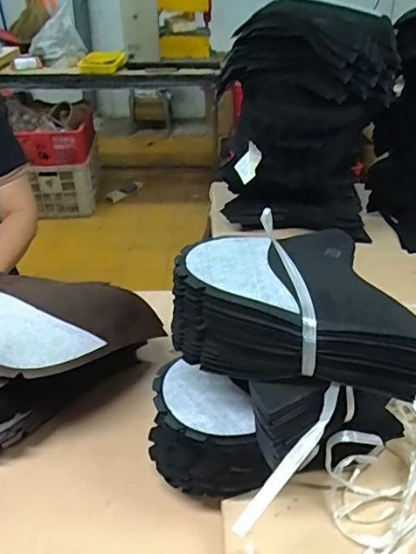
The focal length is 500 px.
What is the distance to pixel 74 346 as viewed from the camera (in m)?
0.605

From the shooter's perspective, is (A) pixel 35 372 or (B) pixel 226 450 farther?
(A) pixel 35 372

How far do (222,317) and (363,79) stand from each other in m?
0.529

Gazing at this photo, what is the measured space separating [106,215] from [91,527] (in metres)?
1.837

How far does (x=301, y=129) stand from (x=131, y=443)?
21.77 inches

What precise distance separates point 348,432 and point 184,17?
2001mm

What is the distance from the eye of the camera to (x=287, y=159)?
85.3 cm

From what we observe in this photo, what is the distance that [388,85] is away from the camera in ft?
2.694

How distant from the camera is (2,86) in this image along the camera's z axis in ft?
6.105

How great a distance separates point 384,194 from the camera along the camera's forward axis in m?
0.936

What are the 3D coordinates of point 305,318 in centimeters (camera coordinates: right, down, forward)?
(8.8, 3.7, 44.7)

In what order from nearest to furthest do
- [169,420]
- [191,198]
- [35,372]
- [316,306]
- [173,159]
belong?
1. [316,306]
2. [169,420]
3. [35,372]
4. [191,198]
5. [173,159]

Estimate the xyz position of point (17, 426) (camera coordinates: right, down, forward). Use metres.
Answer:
(-0.231, 0.181, 0.612)

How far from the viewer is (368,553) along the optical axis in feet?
1.560

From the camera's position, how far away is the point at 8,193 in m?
0.977

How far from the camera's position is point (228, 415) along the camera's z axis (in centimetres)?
51.8

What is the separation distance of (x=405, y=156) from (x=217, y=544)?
72.3 centimetres

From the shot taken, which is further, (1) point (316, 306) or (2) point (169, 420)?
(2) point (169, 420)

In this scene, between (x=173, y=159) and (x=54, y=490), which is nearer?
(x=54, y=490)

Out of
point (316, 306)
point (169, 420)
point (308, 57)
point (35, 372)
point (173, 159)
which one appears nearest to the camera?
point (316, 306)

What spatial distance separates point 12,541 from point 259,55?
76.4 centimetres

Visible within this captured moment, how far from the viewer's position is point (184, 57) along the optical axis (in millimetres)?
1951

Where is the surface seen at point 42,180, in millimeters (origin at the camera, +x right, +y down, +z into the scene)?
(-684, -401, 2102)
